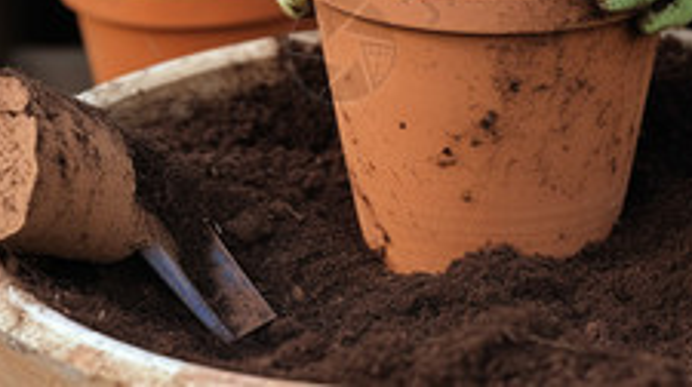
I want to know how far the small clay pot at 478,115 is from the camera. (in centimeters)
109.8 cm
